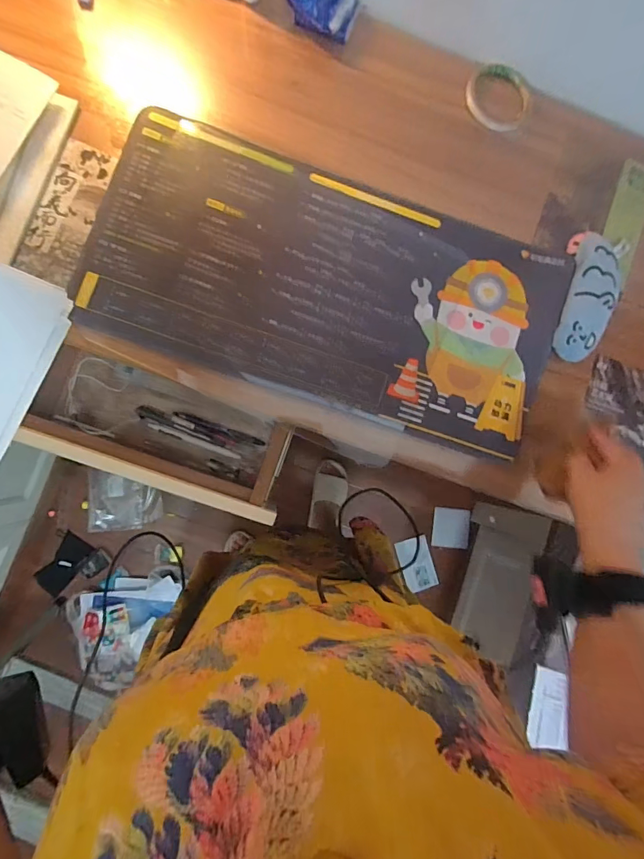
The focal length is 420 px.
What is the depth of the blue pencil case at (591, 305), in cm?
54.2
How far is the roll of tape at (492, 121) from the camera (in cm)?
55.8
